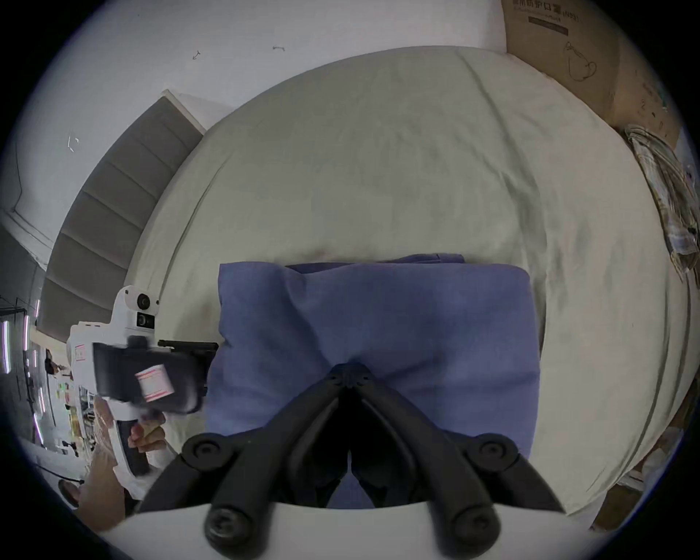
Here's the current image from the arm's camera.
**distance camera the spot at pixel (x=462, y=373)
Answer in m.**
0.100 m

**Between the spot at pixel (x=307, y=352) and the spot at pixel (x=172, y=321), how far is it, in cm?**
24.5 cm

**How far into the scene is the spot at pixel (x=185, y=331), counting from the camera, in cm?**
20.2 cm

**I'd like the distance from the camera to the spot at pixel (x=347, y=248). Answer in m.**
0.162 m

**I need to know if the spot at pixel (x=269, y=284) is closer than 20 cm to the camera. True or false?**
true

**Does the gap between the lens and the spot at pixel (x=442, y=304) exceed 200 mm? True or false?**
false

